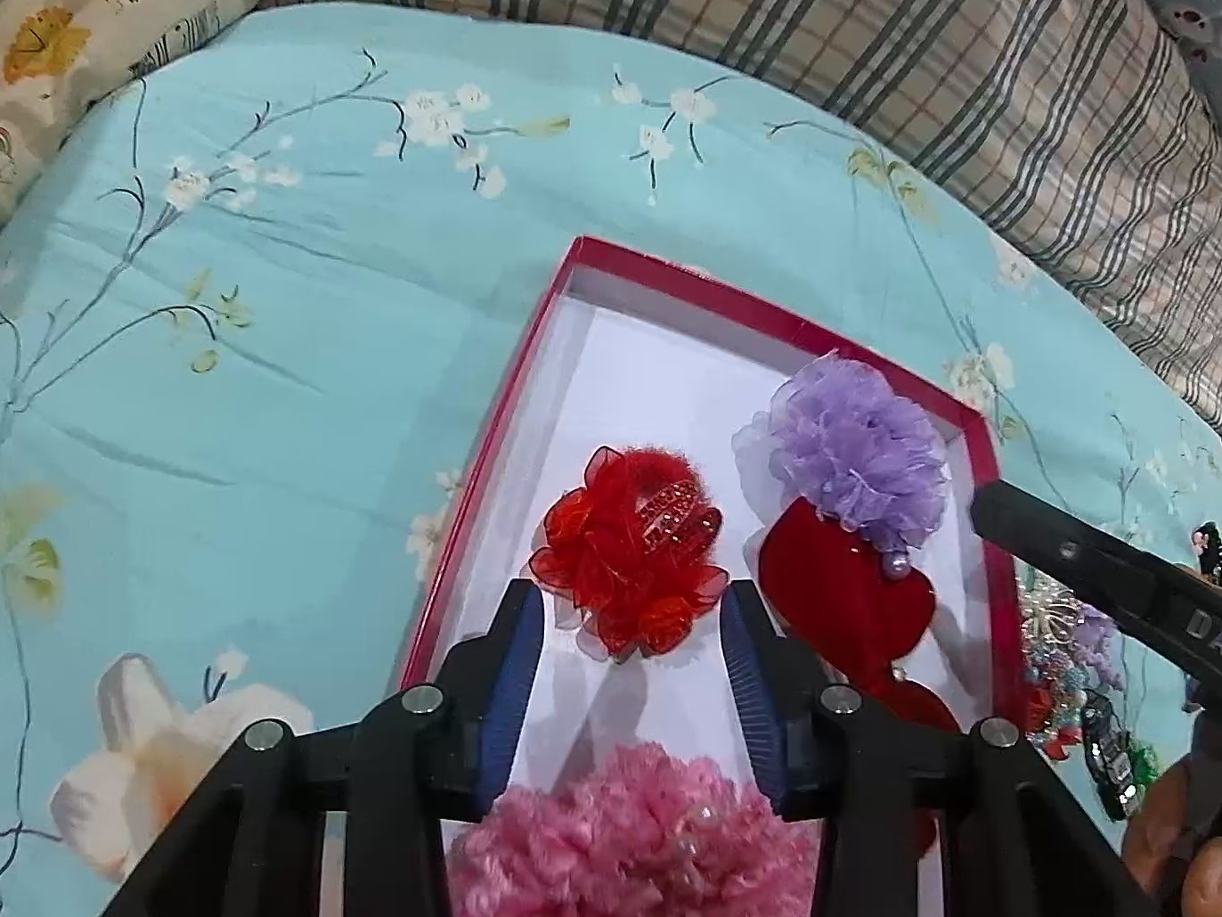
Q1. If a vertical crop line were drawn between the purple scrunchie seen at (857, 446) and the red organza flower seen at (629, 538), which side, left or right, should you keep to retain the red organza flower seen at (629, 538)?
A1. Left.

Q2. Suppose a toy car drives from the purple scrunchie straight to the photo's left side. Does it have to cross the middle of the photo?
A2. Yes.

